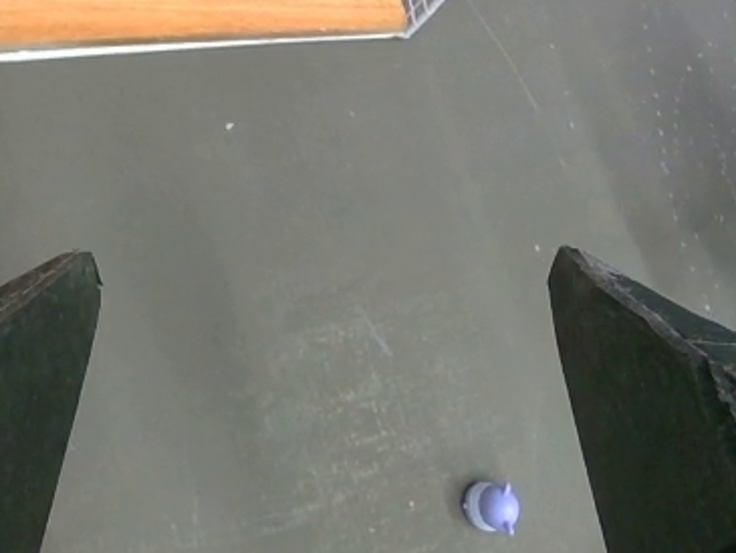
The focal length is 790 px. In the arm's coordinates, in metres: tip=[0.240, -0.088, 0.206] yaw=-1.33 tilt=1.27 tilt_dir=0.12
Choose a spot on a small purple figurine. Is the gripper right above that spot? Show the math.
Small purple figurine: at (491, 505)
Where the gripper would land: (159, 383)
Gap right in the picture ≈ 0.141 m
Gap up in the picture ≈ -0.047 m
Picture right, in the arm's axes = (cos(yaw), sin(yaw)) = (cos(-1.33), sin(-1.33)) = (0.238, -0.971)
Picture up, in the arm's axes = (-sin(yaw), cos(yaw)) = (0.971, 0.238)
Move = gap right × picture right + gap up × picture up = 0.141 × (0.238, -0.971) + (-0.047) × (0.971, 0.238) = (-0.012, -0.148) m
Target = tip + move = (0.240, -0.088) + (-0.012, -0.148) = (0.228, -0.236) m
Distance to move = √((-0.012)² + (-0.148)²) = 0.148 m
Lined up (within 0.02 m)? 0.148 ≥ 0.02, so no
